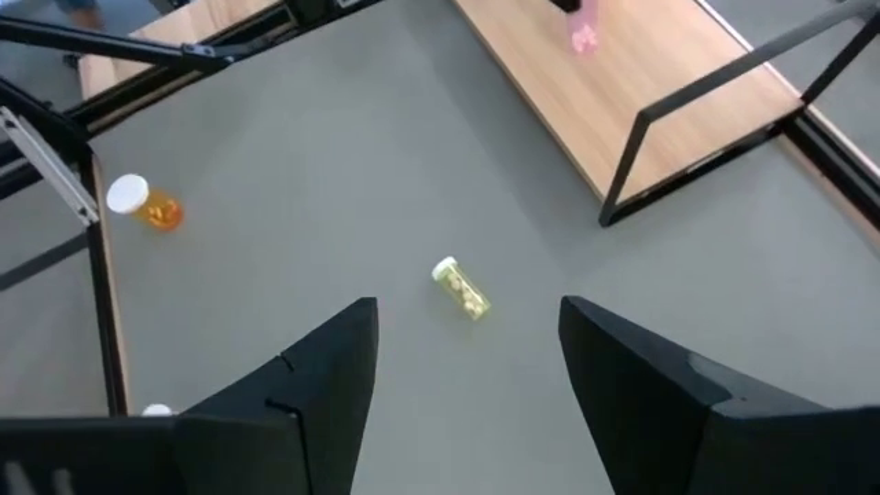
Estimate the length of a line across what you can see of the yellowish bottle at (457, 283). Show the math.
True size ≈ 6.5 cm
Edges: (437, 263), (486, 311)
Apparent size = √((486 − 437)² + (311 − 263)²) = 69 px
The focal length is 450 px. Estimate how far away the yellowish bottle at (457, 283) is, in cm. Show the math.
Depth = focal length × true size / apparent size = 450 × 6.5 / 69 = 42.4 cm
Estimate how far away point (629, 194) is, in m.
0.394
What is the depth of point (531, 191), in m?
0.460
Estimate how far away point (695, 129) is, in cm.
40.3
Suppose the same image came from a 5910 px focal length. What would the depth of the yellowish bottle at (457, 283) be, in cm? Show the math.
Depth = focal length × true size / apparent size = 5910 × 6.5 / 69 = 556.7 cm
